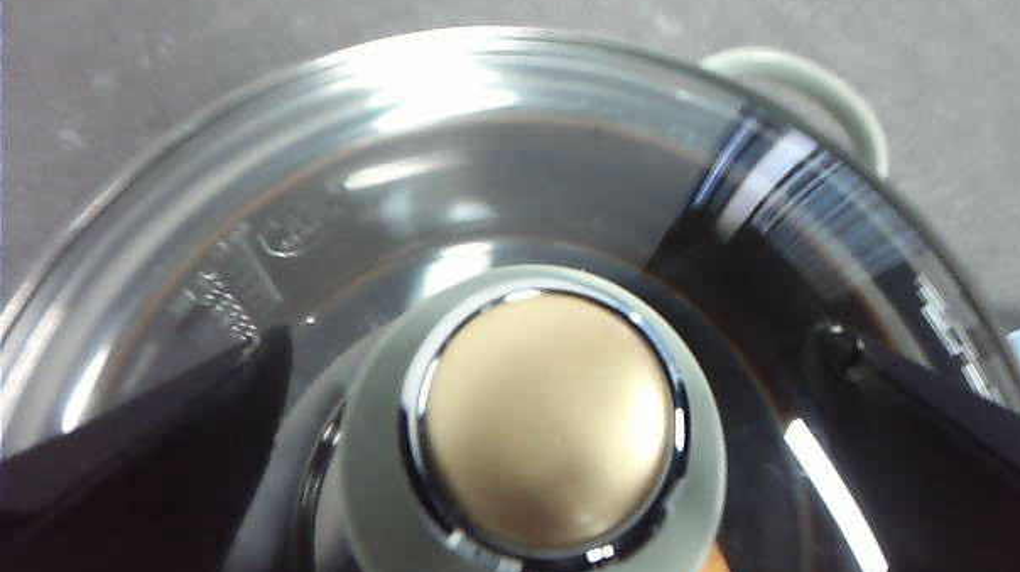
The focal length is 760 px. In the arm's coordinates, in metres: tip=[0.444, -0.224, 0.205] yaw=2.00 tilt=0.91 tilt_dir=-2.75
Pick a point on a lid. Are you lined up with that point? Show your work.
Lid: at (189, 346)
Going straight down, the gripper lands at: (552, 346)
Gap right in the image ≈ -0.087 m
Gap up in the image ≈ 0.021 m
Image right, in the arm's axes = (cos(yaw), sin(yaw)) = (cos(2.00), sin(2.00)) = (-0.416, 0.909)
Image up, in the arm's axes = (-sin(yaw), cos(yaw)) = (-0.909, -0.416)
Move = gap right × image right + gap up × image up = -0.087 × (-0.416, 0.909) + 0.021 × (-0.909, -0.416) = (0.017, -0.088) m
New position = tip + move = (0.444, -0.224) + (0.017, -0.088) = (0.461, -0.312) m
Length of the move = √(0.017² + (-0.088)²) = 0.090 m
Lined up (within 0.02 m)? 0.090 ≥ 0.02, so no
